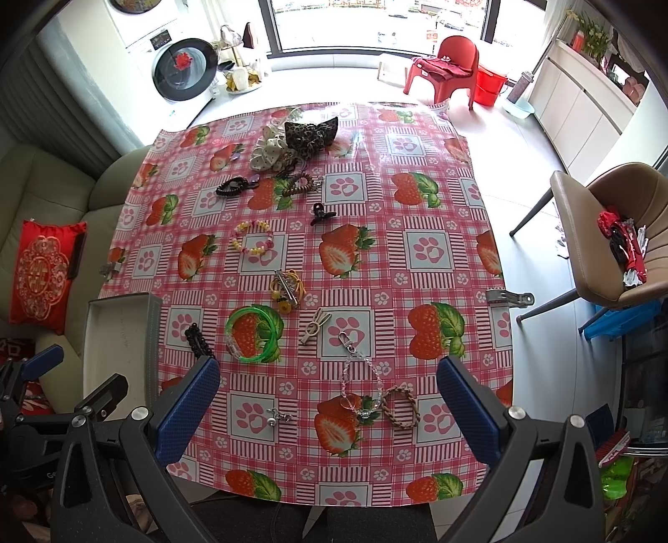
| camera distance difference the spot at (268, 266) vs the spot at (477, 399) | 30.2 centimetres |
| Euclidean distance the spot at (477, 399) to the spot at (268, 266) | 34.1 centimetres |
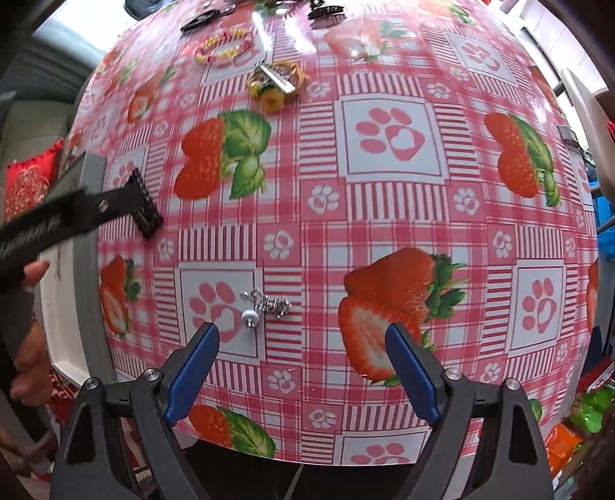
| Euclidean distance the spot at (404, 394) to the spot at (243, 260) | 14.2 centimetres |
